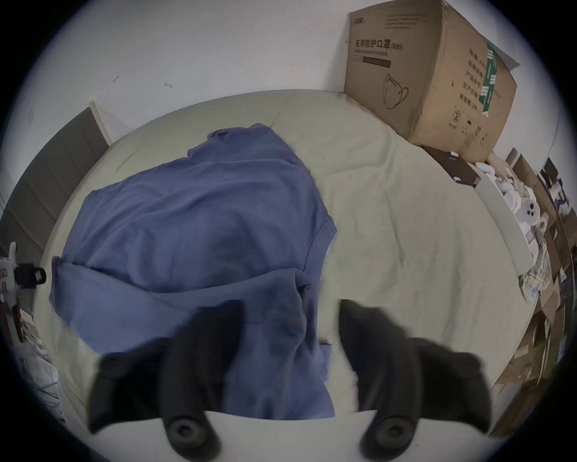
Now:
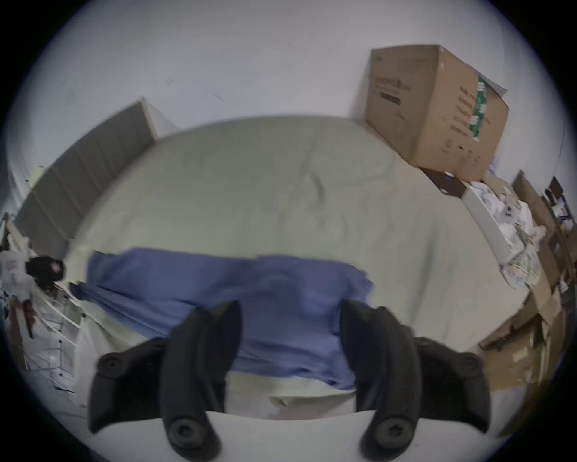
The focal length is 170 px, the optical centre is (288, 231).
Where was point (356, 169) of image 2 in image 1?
[337, 151]
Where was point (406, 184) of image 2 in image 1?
[412, 171]
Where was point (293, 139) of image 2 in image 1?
[247, 119]
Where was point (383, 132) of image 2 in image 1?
[368, 103]
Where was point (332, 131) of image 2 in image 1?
[302, 104]
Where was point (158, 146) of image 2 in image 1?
[110, 152]
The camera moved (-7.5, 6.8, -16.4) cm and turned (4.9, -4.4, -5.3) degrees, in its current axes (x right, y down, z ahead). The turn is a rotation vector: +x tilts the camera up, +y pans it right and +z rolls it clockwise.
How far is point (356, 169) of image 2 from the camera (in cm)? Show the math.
In image 1: (337, 151)
Lens distortion: too large to triangulate
Depth by eye ~ 46.8 cm
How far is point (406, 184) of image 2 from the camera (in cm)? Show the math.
In image 1: (412, 171)
Lens distortion: too large to triangulate
Depth by eye ~ 43.0 cm
